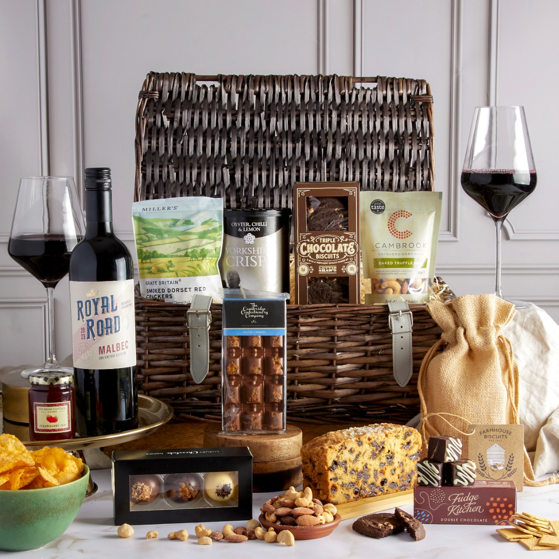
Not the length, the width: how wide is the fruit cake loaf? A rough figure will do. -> My estimate is 73 mm.
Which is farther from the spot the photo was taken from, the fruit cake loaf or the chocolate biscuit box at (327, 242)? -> The more distant is the chocolate biscuit box.
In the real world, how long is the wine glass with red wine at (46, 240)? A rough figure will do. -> Around 231 mm long.
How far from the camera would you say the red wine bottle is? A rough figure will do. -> That's 1030 mm.
